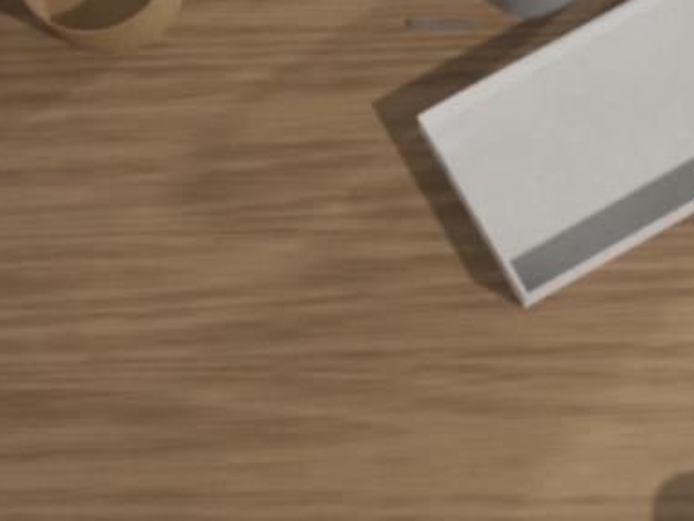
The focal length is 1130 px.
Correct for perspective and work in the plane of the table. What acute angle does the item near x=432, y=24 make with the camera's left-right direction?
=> about 3°
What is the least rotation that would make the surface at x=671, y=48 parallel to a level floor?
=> about 0°
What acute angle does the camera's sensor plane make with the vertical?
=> about 77°
